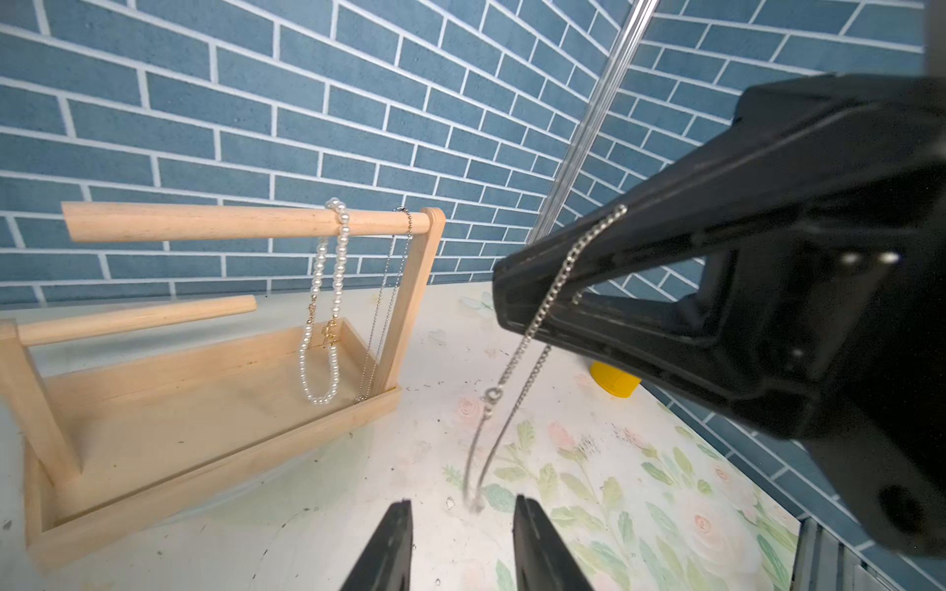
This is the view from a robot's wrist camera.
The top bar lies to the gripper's left.
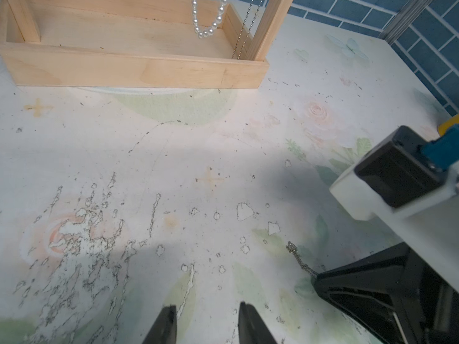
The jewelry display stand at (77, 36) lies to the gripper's left.
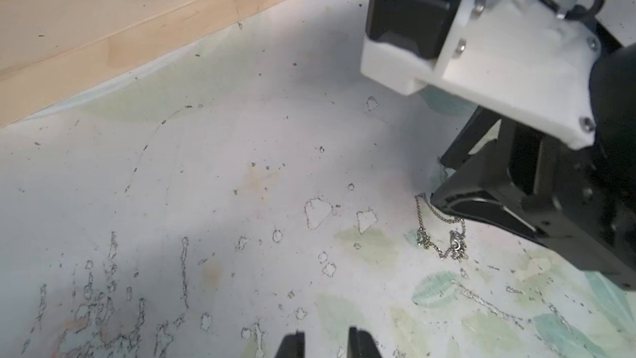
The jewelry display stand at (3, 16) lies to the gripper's left.
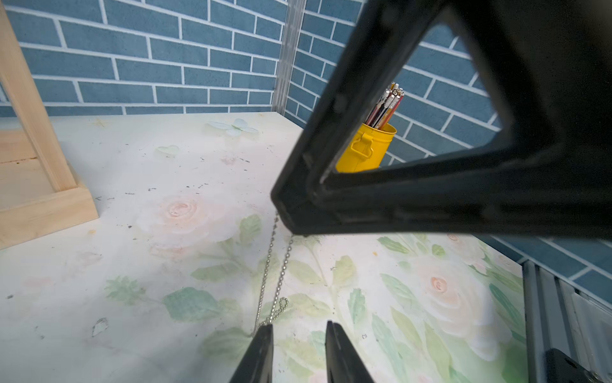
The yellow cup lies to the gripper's right.
